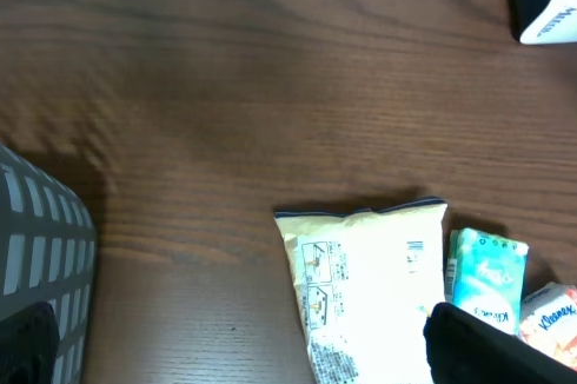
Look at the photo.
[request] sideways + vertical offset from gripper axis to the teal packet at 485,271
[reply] 19.2 centimeters right, 11.4 centimeters down
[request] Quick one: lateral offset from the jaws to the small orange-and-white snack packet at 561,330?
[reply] 24.8 centimeters right
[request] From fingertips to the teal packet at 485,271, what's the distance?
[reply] 27.9 centimeters
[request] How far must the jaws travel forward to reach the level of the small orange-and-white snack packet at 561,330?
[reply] 14.3 centimeters
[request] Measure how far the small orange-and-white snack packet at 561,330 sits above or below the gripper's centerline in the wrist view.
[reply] 15.2 centimeters down
